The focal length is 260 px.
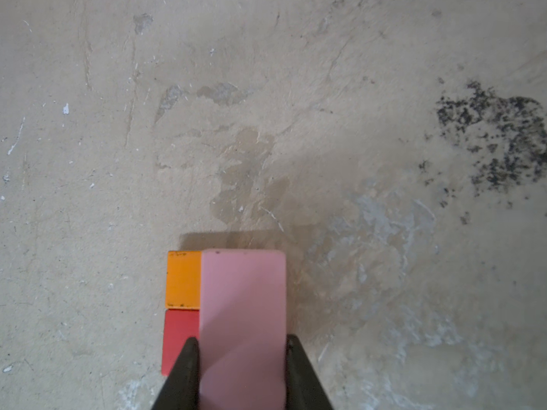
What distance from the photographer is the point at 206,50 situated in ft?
0.58

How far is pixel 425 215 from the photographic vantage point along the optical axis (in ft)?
0.48

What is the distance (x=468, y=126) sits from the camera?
154 mm

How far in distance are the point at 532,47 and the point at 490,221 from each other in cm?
9.3

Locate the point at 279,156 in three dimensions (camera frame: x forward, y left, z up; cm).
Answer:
(15.9, -0.2, 2.7)

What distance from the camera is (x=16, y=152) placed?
6.91 inches

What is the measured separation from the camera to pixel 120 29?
18.9 centimetres

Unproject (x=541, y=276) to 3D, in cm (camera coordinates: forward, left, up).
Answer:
(13.9, -12.1, -3.1)

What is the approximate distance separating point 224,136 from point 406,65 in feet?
0.37

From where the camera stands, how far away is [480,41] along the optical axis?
6.43 inches

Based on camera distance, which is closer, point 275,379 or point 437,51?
point 275,379

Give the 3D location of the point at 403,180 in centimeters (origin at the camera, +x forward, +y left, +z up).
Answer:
(15.1, -6.8, 1.2)

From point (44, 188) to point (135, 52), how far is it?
116 millimetres

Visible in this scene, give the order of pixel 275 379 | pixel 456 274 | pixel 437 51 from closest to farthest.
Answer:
pixel 275 379, pixel 456 274, pixel 437 51

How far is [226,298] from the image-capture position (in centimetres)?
8.2

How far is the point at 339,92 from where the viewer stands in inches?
6.46

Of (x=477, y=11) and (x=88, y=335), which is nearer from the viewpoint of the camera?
(x=88, y=335)

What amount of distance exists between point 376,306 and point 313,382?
78 mm

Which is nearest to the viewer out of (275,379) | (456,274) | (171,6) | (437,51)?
(275,379)

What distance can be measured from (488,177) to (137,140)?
0.671 ft

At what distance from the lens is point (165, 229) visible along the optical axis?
6.11 inches

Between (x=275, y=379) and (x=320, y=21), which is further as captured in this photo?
(x=320, y=21)

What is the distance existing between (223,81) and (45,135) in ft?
0.47
